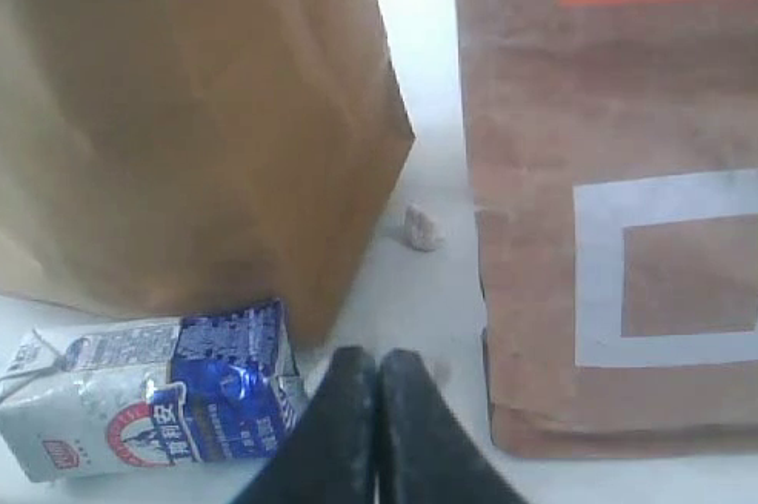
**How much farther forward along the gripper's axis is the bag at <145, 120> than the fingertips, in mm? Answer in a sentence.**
Along where the gripper points, the separation between its tips and the bag at <145, 120> is 146 mm.

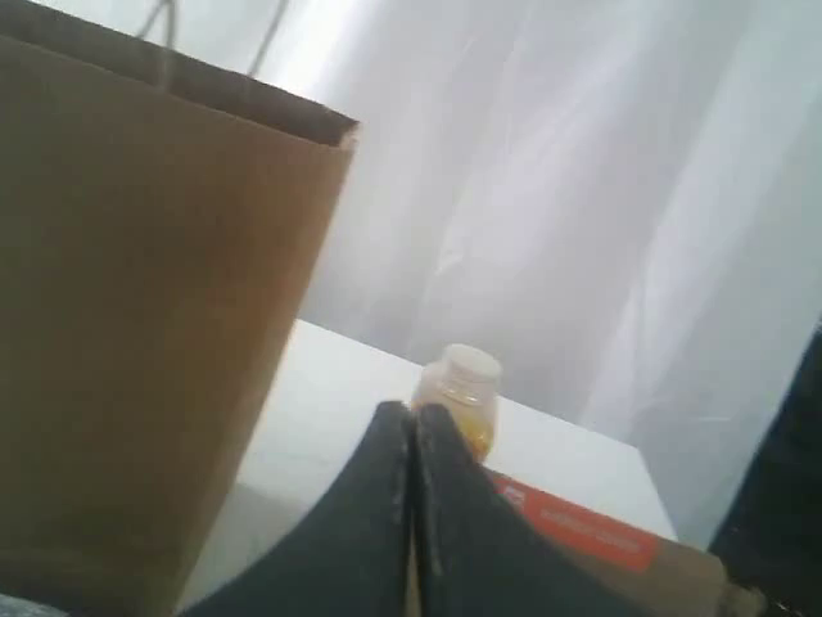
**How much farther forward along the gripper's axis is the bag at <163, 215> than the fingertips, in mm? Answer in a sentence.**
Along where the gripper points, the separation between its tips and the bag at <163, 215> is 118 mm.

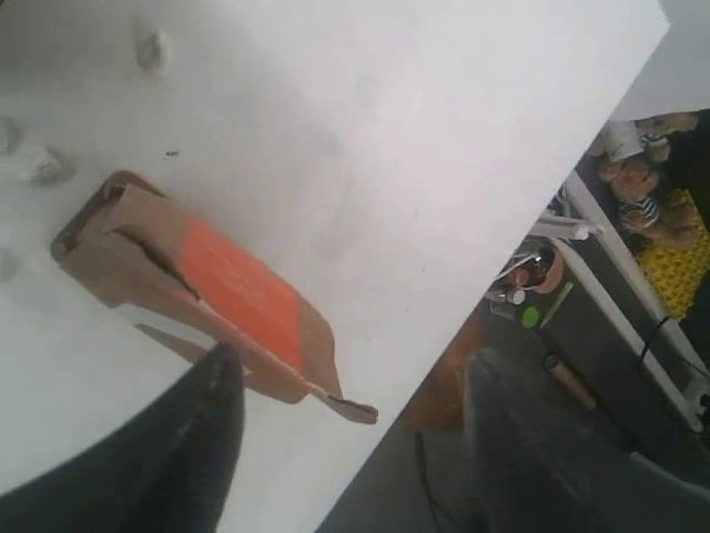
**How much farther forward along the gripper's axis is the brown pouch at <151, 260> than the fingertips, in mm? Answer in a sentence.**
Along where the gripper points, the separation between its tips and the brown pouch at <151, 260> is 69 mm.

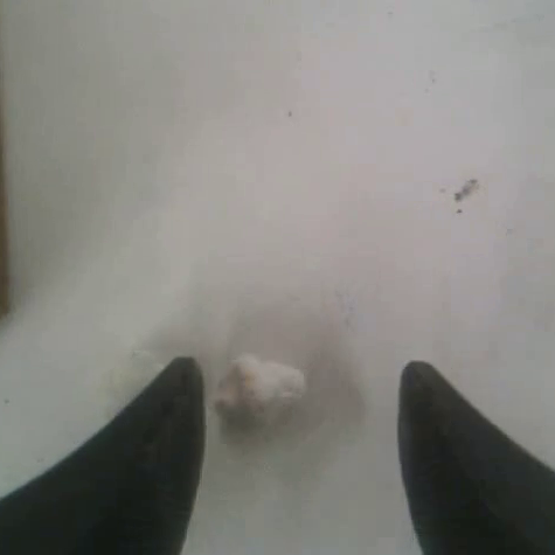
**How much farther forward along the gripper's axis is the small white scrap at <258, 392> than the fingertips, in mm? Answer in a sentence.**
Along where the gripper points, the separation between its tips and the small white scrap at <258, 392> is 17 mm.

